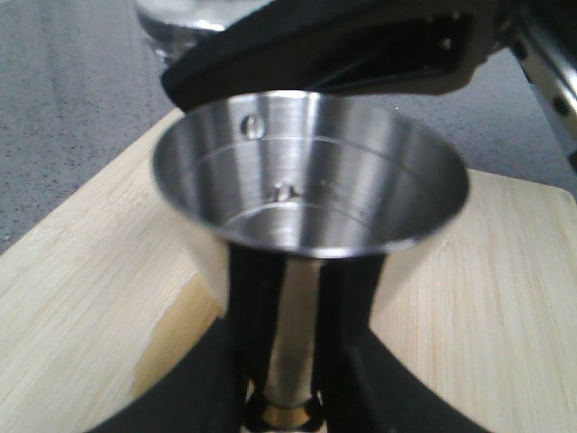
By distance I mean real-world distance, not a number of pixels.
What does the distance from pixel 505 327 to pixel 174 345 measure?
0.14 metres

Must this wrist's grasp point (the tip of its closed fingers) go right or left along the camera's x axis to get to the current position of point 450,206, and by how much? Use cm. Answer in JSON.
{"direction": "right", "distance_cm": 2.7}

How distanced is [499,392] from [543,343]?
0.04 meters

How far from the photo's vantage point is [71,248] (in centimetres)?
20.5

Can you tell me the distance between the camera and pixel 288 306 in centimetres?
6.1

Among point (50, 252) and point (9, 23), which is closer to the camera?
point (50, 252)

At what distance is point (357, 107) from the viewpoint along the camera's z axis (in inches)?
3.39

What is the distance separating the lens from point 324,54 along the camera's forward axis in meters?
0.10

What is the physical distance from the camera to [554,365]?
182 mm

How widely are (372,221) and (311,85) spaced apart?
0.04m

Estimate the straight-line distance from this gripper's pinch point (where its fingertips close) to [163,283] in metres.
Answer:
0.10

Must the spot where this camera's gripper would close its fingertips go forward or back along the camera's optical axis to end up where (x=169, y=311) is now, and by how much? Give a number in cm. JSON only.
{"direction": "forward", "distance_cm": 6.7}

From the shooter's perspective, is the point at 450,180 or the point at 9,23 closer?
the point at 450,180

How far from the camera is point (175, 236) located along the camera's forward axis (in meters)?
0.22

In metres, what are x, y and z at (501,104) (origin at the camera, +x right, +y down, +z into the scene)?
(0.214, -0.095, 0.452)

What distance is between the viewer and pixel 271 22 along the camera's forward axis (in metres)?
0.09

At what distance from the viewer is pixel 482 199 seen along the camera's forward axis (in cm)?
27.5

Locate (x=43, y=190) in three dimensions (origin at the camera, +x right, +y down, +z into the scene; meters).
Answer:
(-0.145, -0.004, 0.265)

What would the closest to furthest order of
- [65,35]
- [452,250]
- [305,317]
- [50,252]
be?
[305,317]
[50,252]
[452,250]
[65,35]

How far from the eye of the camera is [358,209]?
3.67 inches

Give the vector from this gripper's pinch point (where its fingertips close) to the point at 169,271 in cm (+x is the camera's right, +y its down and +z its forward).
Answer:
(-5.3, 0.0, 8.5)

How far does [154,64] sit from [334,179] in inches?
15.61

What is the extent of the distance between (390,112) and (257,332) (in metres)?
0.05

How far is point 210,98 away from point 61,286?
127 millimetres

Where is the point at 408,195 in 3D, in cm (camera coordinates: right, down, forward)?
(2.3, -0.1, 8.5)

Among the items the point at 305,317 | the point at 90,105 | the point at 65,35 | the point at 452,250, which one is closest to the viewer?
the point at 305,317

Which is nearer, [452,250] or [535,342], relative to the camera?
[535,342]
